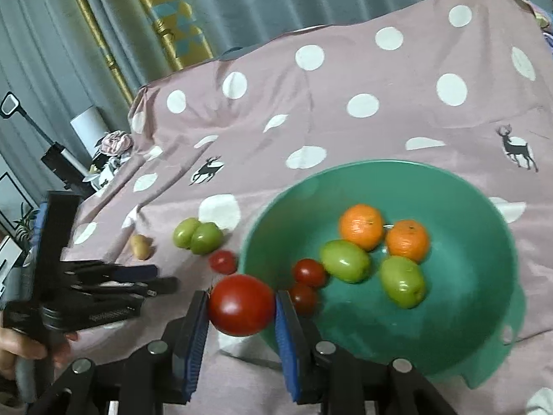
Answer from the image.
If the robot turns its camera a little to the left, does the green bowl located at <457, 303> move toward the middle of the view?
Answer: No.
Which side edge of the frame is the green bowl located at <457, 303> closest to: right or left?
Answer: Right.
